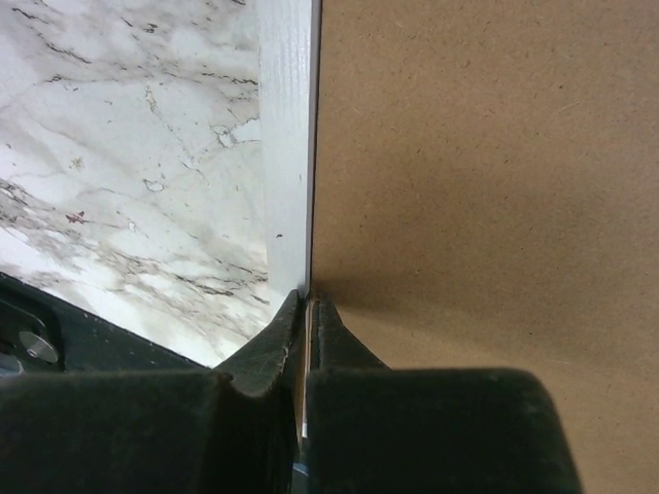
Depth of the spot at pixel 237,84 minus depth of the spot at pixel 637,35? No need to be exact. Say it as you would aloud. Four centimetres.
Give me the range from the camera to the spot at pixel 573,89. No need to be exact. Say it as you would aloud. Ten centimetres.
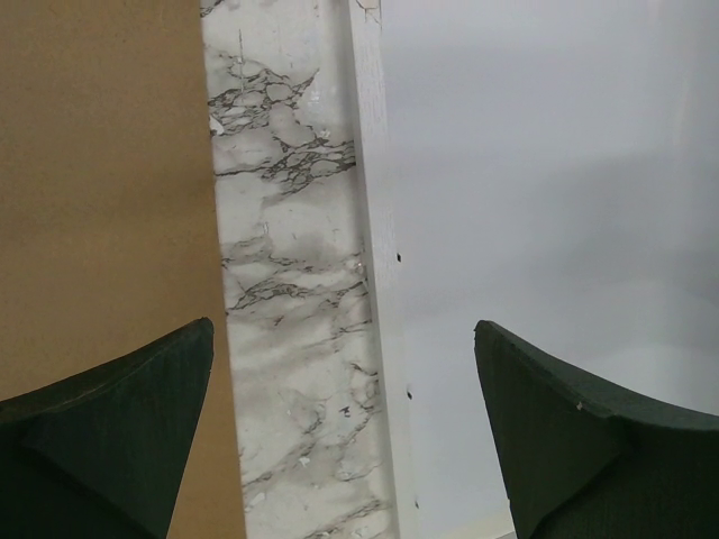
Give me the range from the camera to the spot at pixel 342,339. No need to be exact. Say it as you would aloud. Twenty-eight centimetres.
